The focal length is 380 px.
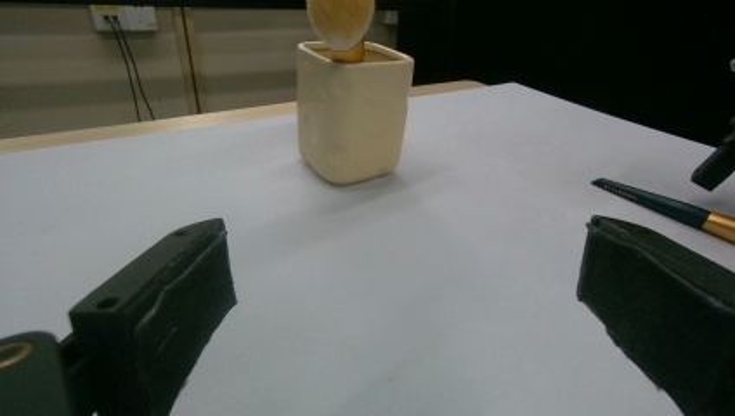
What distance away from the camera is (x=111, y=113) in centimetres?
124.5

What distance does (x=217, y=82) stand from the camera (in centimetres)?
143.4

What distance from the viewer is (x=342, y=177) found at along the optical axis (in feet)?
1.087

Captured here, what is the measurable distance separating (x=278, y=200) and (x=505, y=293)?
18.9 centimetres

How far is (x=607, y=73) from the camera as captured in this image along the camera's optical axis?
101.1 centimetres

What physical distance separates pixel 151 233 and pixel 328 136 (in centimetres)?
15.1

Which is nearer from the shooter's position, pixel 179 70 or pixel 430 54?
pixel 179 70

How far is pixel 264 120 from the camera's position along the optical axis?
457 mm

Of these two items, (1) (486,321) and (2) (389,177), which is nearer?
(1) (486,321)

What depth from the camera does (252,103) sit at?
1561mm

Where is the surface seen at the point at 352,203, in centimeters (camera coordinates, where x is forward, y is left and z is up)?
(32.1, 1.3, 0.4)

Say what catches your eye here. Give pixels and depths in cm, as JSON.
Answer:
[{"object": "cream cup", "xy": [354, 111], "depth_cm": 29.9}, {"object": "wooden spoon", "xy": [340, 21], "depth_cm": 23.7}]

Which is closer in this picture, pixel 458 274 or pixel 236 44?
pixel 458 274

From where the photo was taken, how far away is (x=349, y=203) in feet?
1.053

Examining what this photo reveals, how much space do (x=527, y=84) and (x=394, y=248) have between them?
1190 mm

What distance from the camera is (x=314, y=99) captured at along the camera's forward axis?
0.310 m

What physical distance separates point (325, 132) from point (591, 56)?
104.4 centimetres

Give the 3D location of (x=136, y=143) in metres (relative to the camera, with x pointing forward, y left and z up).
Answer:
(0.377, 0.234, 0.066)
